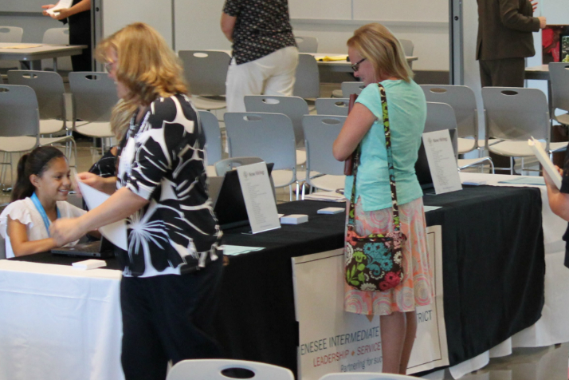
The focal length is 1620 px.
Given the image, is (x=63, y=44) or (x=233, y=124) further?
(x=63, y=44)

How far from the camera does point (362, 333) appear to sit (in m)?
6.26

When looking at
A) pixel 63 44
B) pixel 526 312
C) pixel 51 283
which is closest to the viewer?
pixel 51 283

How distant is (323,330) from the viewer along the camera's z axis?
5917 mm

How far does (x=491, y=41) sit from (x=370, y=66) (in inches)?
325

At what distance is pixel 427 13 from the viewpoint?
71.0ft

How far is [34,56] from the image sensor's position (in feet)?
50.6

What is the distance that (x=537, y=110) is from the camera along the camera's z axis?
1131 centimetres

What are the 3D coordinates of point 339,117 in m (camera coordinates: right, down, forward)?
(0.33, -0.42, 9.54)

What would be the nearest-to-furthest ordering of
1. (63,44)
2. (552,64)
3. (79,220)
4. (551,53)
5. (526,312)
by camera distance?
(79,220)
(526,312)
(552,64)
(551,53)
(63,44)

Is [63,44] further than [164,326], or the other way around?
[63,44]

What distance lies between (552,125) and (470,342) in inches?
314

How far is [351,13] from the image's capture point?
22.5 m

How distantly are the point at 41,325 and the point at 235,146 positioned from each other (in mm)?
5466

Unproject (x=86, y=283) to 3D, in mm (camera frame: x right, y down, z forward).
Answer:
(-592, 278, 4842)

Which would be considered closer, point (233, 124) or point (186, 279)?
point (186, 279)

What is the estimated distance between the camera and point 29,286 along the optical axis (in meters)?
4.98

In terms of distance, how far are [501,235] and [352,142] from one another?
6.17 ft

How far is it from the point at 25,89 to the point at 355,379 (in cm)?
847

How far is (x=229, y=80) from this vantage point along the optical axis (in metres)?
12.4

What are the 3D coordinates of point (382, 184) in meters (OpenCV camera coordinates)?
(0.34, -0.02, 5.54)

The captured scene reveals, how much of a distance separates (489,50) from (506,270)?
6641 mm

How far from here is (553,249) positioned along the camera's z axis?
7764 mm
